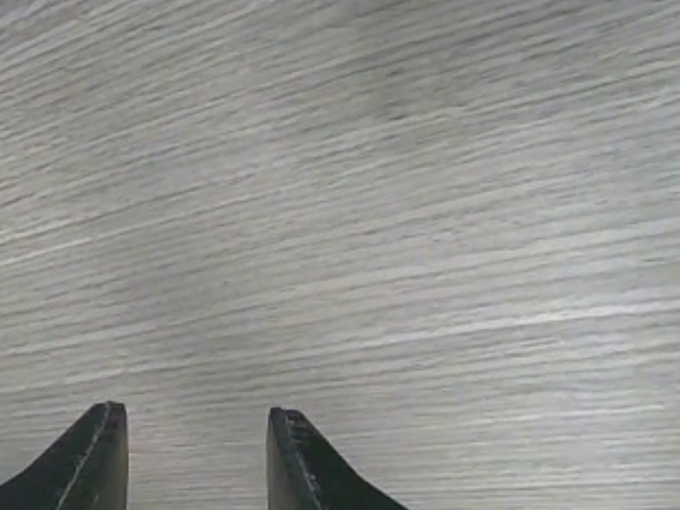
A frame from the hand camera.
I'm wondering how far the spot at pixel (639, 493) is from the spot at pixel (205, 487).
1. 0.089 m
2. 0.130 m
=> 2.
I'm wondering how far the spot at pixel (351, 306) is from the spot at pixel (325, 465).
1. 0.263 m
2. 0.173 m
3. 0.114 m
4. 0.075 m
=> 3.
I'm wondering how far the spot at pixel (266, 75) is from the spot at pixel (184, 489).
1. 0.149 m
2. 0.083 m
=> 1.
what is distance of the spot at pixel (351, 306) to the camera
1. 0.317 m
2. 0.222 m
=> 2.
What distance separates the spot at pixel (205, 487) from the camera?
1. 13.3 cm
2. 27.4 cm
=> 2.
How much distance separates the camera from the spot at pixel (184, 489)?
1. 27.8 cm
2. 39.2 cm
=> 1.
